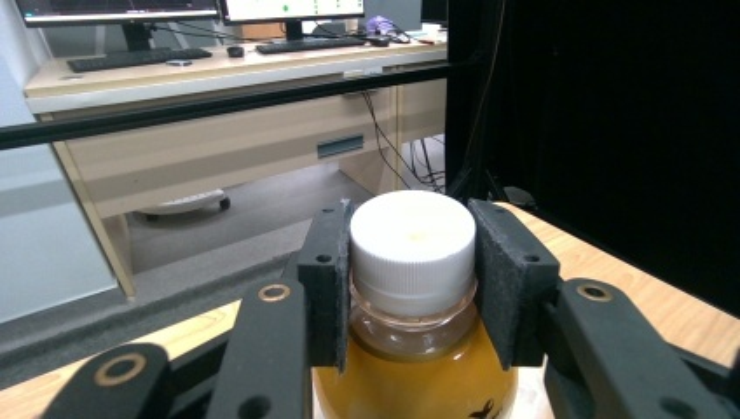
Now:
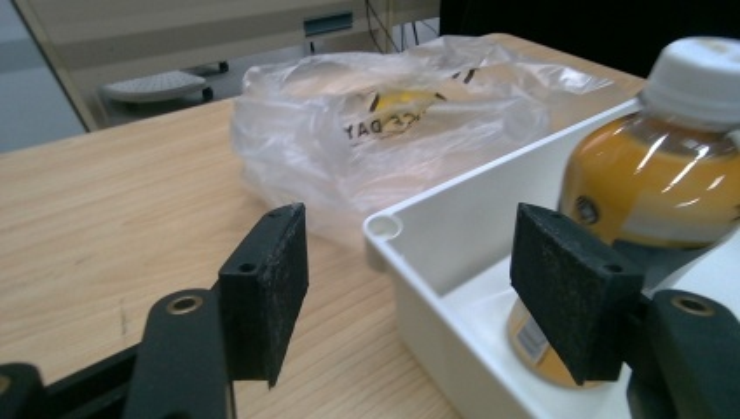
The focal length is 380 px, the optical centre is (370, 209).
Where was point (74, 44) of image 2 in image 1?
[103, 179]
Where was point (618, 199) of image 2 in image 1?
out of view
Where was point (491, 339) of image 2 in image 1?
out of view
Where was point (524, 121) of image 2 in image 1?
out of view
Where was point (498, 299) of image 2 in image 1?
out of view
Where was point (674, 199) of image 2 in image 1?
out of view
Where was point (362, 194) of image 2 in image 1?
out of view
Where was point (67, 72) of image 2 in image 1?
[92, 204]
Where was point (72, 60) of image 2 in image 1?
[99, 193]
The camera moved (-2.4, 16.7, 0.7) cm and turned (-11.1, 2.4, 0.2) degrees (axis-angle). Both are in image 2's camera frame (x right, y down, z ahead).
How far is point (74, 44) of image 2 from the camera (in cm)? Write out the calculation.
Match in image 1: (103, 179)
Lens distortion: small
With the camera's turn undone = (103, 179) rotated by (11.1, -2.4, -0.2) degrees = (68, 102)
Shift in y = 102 - 44 = 58 px
Pixels from centre = 102 - 209 = -107 px
Depth = (focal length * move down - pixels from centre * move ahead) / shift = (380 * 16.7 - (-107) * 0.7) / 58 = (6346 - (-74.9)) / 58 = 6420.9 / 58 = 110.7 cm
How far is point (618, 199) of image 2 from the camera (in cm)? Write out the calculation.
Match in image 1: out of view, so can't triangulate
Depth: about 12.9 cm
